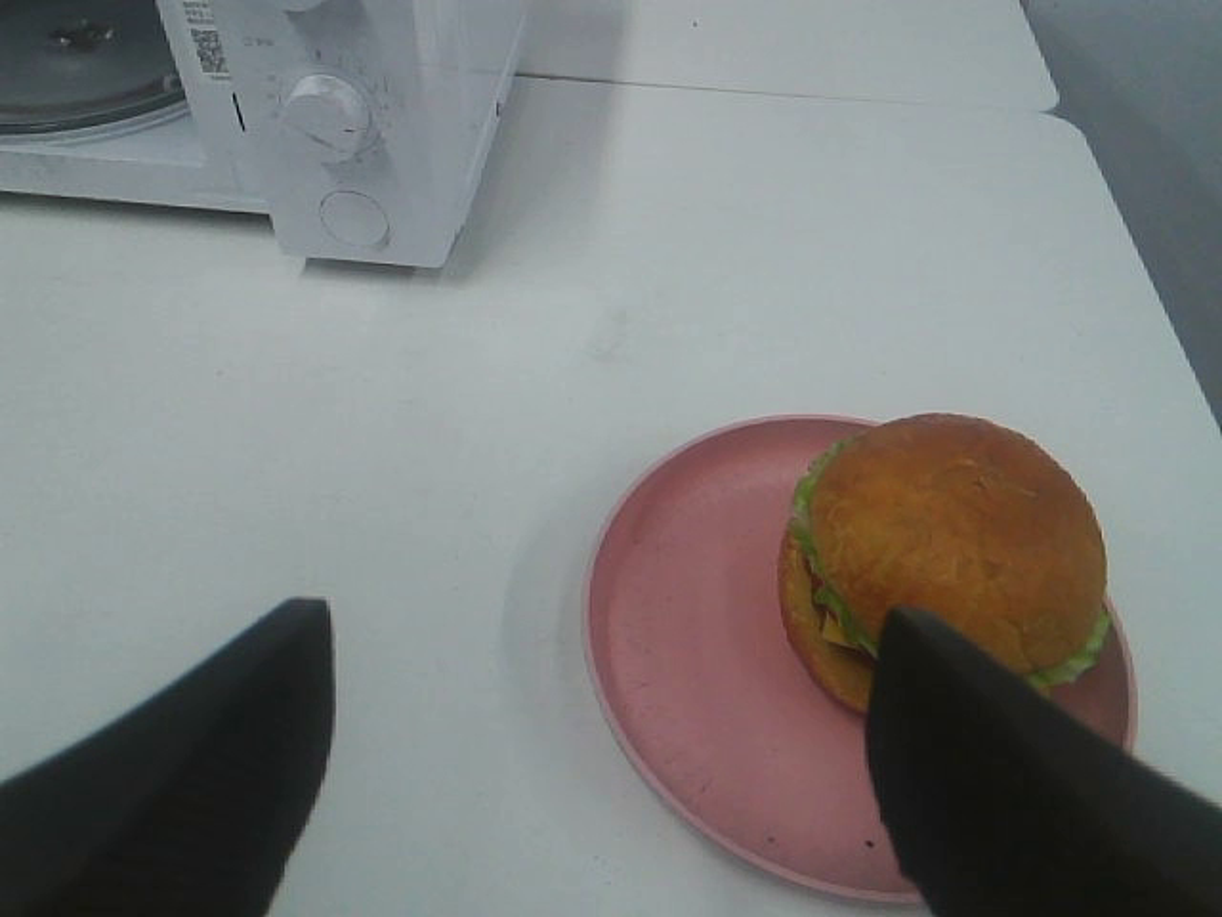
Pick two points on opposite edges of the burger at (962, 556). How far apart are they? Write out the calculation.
Actual size ≈ 12.5 cm
Opposite edges: (779, 574), (1104, 543)
Size in pixels = √((1104 - 779)² + (574 - 543)²) = 326 px
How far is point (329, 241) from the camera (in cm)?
51.2
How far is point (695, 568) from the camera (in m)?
0.41
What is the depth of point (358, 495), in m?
0.44
